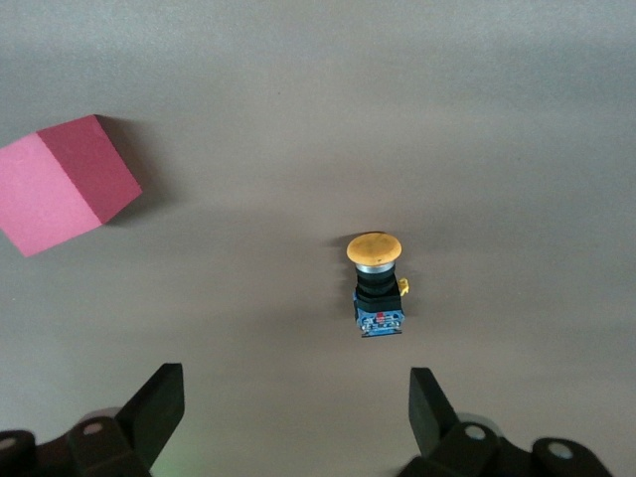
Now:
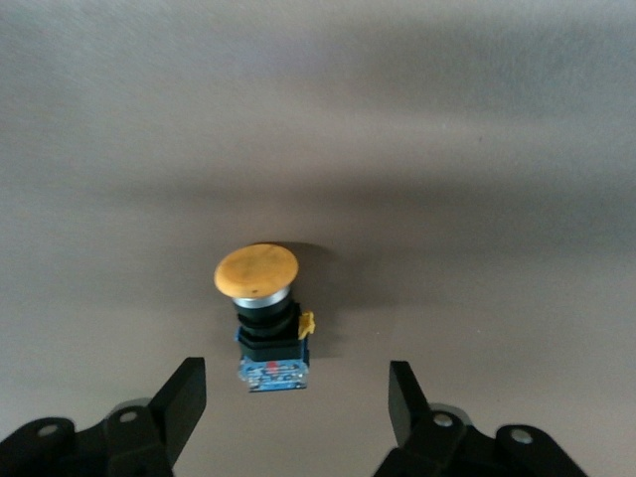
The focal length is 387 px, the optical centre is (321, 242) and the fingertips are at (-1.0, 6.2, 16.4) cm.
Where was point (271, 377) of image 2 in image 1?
[378, 324]
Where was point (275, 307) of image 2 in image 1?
[385, 274]
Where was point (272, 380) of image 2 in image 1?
[379, 327]
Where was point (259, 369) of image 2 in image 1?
[371, 318]
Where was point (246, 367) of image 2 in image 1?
[362, 317]
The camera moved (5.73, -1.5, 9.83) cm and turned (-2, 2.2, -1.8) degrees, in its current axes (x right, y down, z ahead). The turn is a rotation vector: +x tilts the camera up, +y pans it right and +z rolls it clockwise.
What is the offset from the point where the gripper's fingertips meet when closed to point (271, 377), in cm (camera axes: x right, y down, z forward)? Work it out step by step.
Match in image 1: (378, 324)
Lens distortion: small
Corrected for the turn = (378, 324) rotated by (2, -2.2, 1.8) degrees = (360, 311)
Shift in x = 360 - 271 = 89 px
Pixels from centre = 360 - 321 = 39 px
Depth = (focal length * move right - pixels from centre * move ahead) / shift = (387 * 5.73 - 39 * 9.83) / 89 = (2217.51 - 383.37) / 89 = 1834.14 / 89 = 20.6 cm
Right of the camera = (x - centre x) * depth / focal length = (271 - 321) * 20.6 / 387 = -2.7 cm
Down from the camera = (y - centre y) * depth / focal length = (377 - 242) * 20.6 / 387 = 7.2 cm
Offset = (right, down, depth) - fingertips = (-2.7, 7.2, 20.6) - (-1.0, 6.2, 16.4) = (-1.7, 1.0, 4.2) cm
Between the fingers? no
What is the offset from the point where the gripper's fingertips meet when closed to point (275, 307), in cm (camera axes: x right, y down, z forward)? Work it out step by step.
Match in image 1: (385, 274)
Lens distortion: small
Corrected for the turn = (385, 274) rotated by (2, -2.2, 1.8) degrees = (369, 262)
Shift in x = 369 - 275 = 94 px
Pixels from centre = 369 - 321 = 48 px
Depth = (focal length * move right - pixels from centre * move ahead) / shift = (387 * 5.73 - 48 * 9.83) / 94 = (2217.51 - 471.84) / 94 = 1745.67 / 94 = 18.6 cm
Right of the camera = (x - centre x) * depth / focal length = (275 - 321) * 18.6 / 387 = -2.2 cm
Down from the camera = (y - centre y) * depth / focal length = (307 - 242) * 18.6 / 387 = 3.1 cm
Offset = (right, down, depth) - fingertips = (-2.2, 3.1, 18.6) - (-1.0, 6.2, 16.4) = (-1.2, -3.1, 2.2) cm
Between the fingers? no
